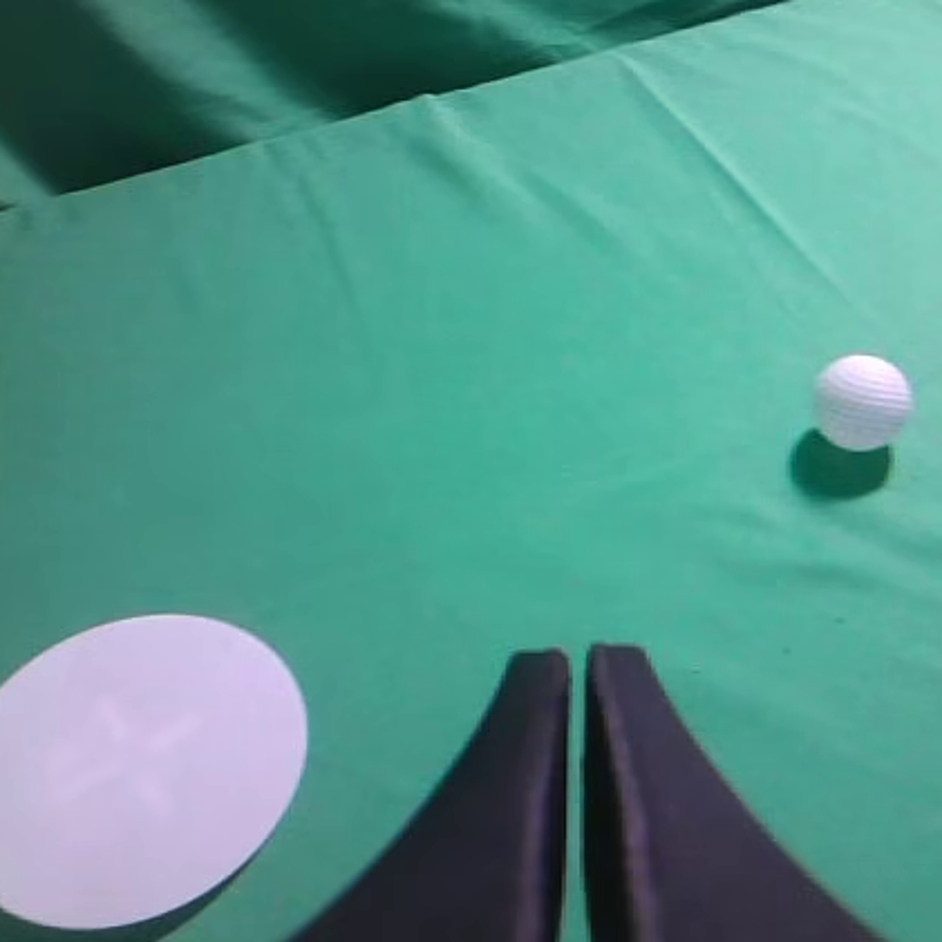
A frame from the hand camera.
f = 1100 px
Which would hide a larger part of the camera image when carried close to the lens, the round white plate seen at 130,766 or the white ball?
(A) the round white plate (B) the white ball
A
If told to leave out the narrower object, which of the round white plate seen at 130,766 or the white ball would you keep?
(A) the white ball (B) the round white plate
B
